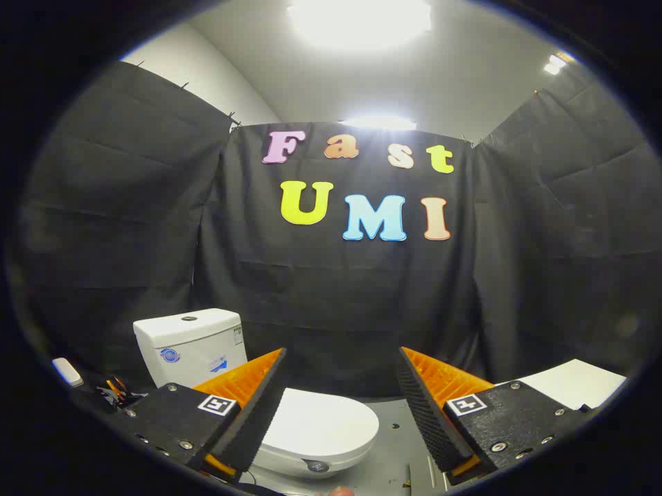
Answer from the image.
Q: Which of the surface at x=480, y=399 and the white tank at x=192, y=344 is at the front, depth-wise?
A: surface at x=480, y=399
